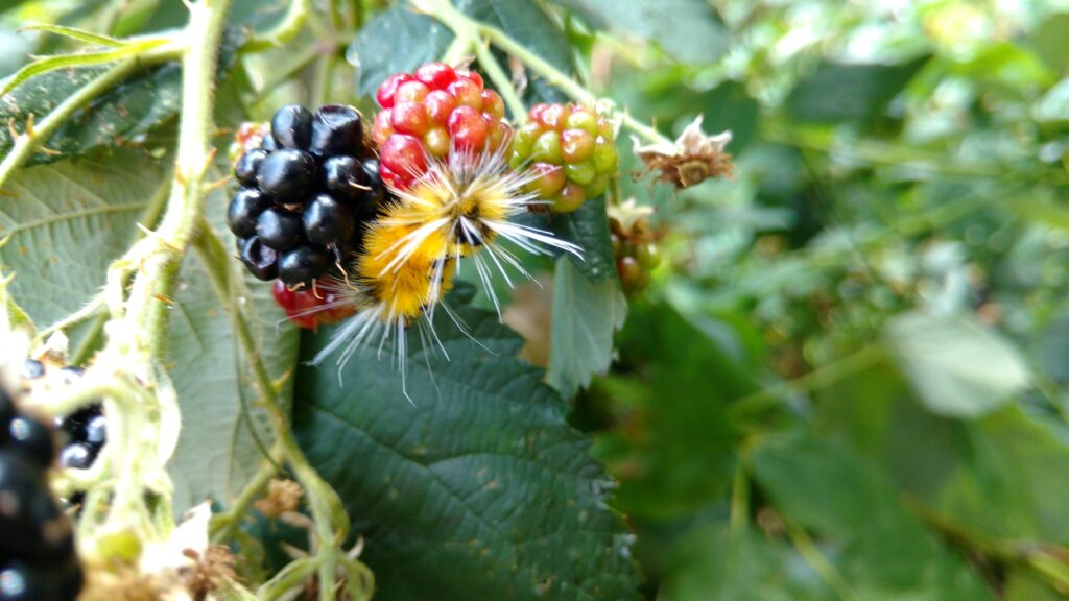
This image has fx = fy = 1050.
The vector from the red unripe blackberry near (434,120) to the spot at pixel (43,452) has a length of 58 mm.
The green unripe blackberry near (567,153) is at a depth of 127 mm.
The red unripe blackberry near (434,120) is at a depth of 122 mm.
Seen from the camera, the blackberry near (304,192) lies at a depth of 121 mm.
